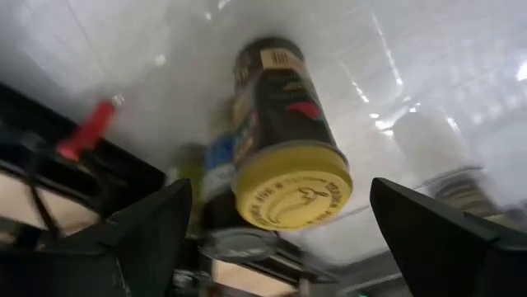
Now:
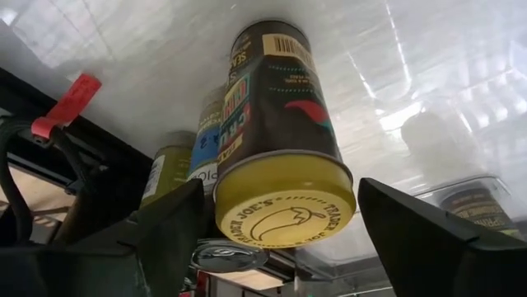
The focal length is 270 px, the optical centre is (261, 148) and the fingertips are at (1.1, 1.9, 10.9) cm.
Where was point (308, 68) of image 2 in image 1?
[302, 75]
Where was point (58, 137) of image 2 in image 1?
[87, 157]
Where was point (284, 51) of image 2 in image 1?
[280, 63]
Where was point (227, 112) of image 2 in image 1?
[237, 119]
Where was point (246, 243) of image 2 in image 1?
[265, 227]
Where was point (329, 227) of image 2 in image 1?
[333, 204]
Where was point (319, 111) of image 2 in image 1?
[315, 110]
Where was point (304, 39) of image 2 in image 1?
[298, 51]
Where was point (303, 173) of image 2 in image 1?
[305, 158]
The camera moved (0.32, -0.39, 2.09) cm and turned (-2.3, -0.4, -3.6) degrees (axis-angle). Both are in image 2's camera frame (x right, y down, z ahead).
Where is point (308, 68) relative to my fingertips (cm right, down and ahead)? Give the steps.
In image 1: (302, 75)
Lens distortion: small
With the camera's turn undone = (302, 75) rotated by (2.3, 0.4, 3.6) degrees = (309, 66)
Parallax in y = 66 - 68 = -2 px, too small to triangulate
Estimated depth ≈ 12.4 cm
Right of the camera = (x - centre x) · depth / focal length = (308 - 261) · 12.4 / 270 = 2.2 cm
Down from the camera = (y - centre y) · depth / focal length = (68 - 148) · 12.4 / 270 = -3.7 cm
From the fingertips = (right, down, depth) - fingertips = (2.2, -3.7, 12.4) - (1.1, 1.9, 10.9) = (1.1, -5.6, 1.5) cm
Between the fingers? no
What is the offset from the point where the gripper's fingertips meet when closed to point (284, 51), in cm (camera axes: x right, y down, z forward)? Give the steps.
In image 1: (280, 63)
Lens distortion: small
With the camera's turn undone = (280, 63) rotated by (2.3, 0.4, 3.6) degrees = (288, 52)
Parallax in x = 288 - 284 = 4 px, too small to triangulate
Estimated depth ≈ 12.4 cm
Right of the camera = (x - centre x) · depth / focal length = (284 - 261) · 12.4 / 270 = 1.1 cm
Down from the camera = (y - centre y) · depth / focal length = (51 - 148) · 12.4 / 270 = -4.5 cm
From the fingertips = (right, down, depth) - fingertips = (1.1, -4.5, 12.4) - (1.1, 1.9, 10.9) = (0.0, -6.4, 1.5) cm
Between the fingers? no
